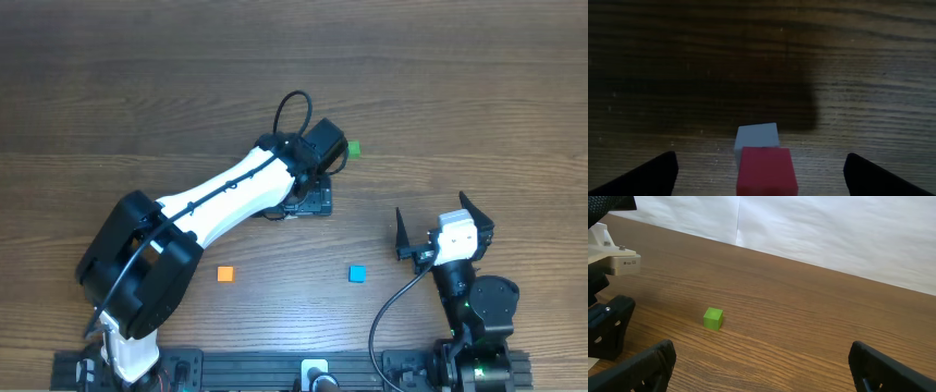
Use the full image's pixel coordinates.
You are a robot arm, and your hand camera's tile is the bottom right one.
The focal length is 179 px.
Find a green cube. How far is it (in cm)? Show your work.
Position in the image: (712, 318)
Opposite edges: (711, 329), (715, 308)
Span in the image = √((715 − 711)² + (329 − 308)²) = 21 px
Real span ≈ 3.8 cm
Distance = focal length × real span / span in the image = 179 × 3.8 / 21 = 32.4 cm
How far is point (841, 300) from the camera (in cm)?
46.0
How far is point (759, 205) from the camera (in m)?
0.553
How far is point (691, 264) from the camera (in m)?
0.480
